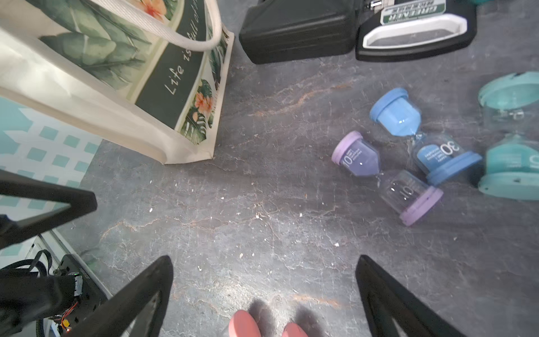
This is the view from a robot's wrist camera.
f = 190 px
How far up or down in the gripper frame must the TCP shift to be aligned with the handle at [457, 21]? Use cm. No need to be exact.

13 centimetres up.

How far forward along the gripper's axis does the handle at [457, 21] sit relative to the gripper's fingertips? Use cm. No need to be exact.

~22 centimetres.

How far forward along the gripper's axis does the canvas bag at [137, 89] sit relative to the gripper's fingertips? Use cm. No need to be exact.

~18 centimetres.

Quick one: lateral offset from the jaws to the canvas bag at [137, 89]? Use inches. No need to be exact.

6 inches to the left.

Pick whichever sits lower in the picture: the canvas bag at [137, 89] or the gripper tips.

The gripper tips.

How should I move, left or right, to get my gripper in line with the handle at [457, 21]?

Right.

